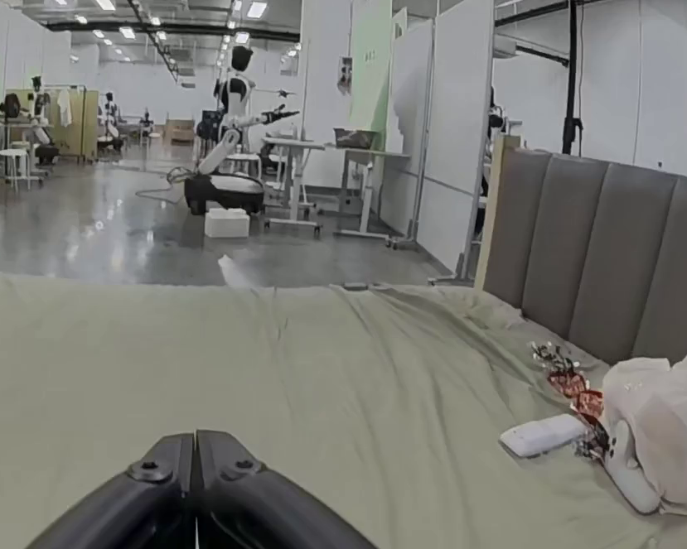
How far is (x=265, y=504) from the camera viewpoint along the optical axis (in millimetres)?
75

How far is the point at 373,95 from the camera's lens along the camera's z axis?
3.770m

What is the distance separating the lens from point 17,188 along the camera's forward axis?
417.1cm

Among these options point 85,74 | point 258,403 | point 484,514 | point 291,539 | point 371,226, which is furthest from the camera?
point 85,74

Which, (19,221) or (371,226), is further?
(371,226)

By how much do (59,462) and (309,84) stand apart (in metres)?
5.568

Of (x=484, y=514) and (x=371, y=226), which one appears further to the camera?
(x=371, y=226)

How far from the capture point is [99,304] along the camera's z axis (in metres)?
0.771

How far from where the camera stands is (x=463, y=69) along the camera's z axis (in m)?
2.742

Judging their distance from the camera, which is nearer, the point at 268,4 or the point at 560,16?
the point at 268,4

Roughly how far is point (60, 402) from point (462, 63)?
2936 mm

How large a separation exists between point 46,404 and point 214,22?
7.349 meters

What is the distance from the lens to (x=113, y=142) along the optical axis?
594.6 centimetres

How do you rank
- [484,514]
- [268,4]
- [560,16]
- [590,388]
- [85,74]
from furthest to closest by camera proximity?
[560,16] → [268,4] → [85,74] → [590,388] → [484,514]

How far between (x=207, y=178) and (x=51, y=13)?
193.95 inches

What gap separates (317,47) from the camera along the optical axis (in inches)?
209.35

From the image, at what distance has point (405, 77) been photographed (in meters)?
3.737

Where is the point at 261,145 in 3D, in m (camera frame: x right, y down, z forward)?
(-0.761, -1.244, 4.373)

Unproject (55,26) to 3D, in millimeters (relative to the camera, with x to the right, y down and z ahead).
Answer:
(-4145, -3771, 5441)

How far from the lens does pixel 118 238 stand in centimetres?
302.1

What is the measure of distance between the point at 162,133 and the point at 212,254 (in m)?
4.192

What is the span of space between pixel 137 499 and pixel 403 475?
1.514ft

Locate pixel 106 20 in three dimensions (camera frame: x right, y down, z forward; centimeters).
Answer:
(-344.8, -394.6, 584.2)
